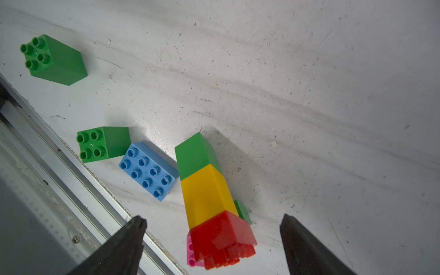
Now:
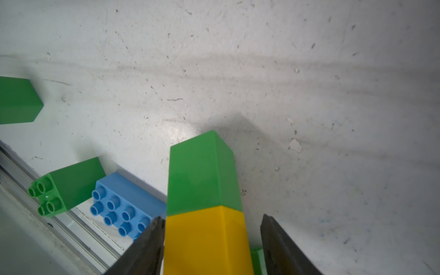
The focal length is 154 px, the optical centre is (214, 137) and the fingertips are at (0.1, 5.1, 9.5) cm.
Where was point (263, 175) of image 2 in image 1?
[253, 160]
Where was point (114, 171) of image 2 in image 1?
[140, 141]
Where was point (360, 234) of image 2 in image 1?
[300, 202]
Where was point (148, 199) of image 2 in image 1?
[167, 165]
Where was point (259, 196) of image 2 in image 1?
[248, 173]
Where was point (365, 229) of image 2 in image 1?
[303, 199]
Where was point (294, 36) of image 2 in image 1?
[283, 86]
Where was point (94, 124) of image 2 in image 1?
[134, 101]
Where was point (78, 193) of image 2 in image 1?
[111, 150]
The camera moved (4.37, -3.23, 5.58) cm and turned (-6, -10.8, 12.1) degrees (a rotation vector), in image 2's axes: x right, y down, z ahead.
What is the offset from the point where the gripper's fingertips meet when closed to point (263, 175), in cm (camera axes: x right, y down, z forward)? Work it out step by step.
In image 1: (253, 160)
Lens distortion: small
Corrected for the turn = (253, 160) rotated by (6, 10.8, -12.1) degrees = (288, 132)
Parallax in y = 132 - 175 = -43 px
Pixels from centre = 132 - 137 = -5 px
Depth = (focal length * move down - pixels from centre * move ahead) / parallax = (154 * (-3.23) - (-5) * 5.58) / (-43) = (-497.42 - (-27.9)) / (-43) = -469.52 / (-43) = 10.9 cm
Right of the camera ≈ 3.5 cm
Down from the camera ≈ 2.5 cm
Offset = (right, down, depth) - fingertips = (3.5, 2.5, 10.9) - (0.1, 5.1, 9.5) = (3.4, -2.6, 1.4) cm
Is that point where the fingertips would close? no
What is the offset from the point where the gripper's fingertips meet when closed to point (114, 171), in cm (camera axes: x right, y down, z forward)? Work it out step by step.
In image 1: (140, 141)
Lens distortion: small
Corrected for the turn = (140, 141) rotated by (6, 10.8, -12.1) degrees = (174, 137)
Parallax in x = 174 - 114 = 60 px
Pixels from centre = 174 - 214 = -40 px
Depth = (focal length * move right - pixels from centre * move ahead) / parallax = (154 * 4.37 - (-40) * 5.58) / 60 = (672.98 - (-223.2)) / 60 = 896.18 / 60 = 14.9 cm
Right of the camera ≈ -9.6 cm
Down from the camera ≈ 3.0 cm
Offset = (right, down, depth) - fingertips = (-9.6, 3.0, 14.9) - (0.1, 5.1, 9.5) = (-9.7, -2.1, 5.4) cm
Is that point where the fingertips would close? no
